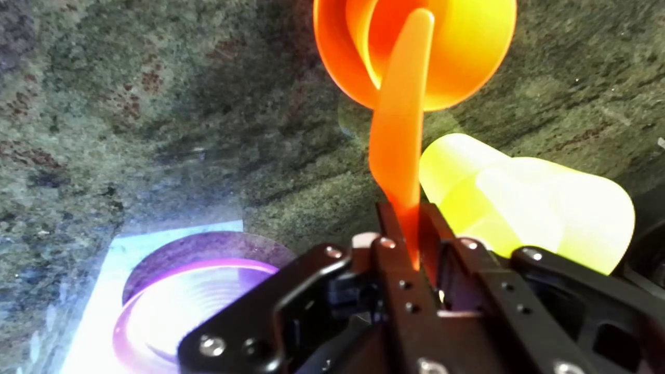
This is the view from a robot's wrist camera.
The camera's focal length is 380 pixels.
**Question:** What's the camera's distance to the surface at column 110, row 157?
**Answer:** about 0.266 m

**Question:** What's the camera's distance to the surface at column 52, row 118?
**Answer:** about 0.244 m

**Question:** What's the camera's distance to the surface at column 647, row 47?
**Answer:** about 0.318 m

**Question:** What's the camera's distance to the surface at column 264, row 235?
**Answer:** about 0.334 m

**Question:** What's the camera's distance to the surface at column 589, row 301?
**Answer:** about 0.102 m

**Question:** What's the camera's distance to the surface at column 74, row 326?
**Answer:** about 0.342 m

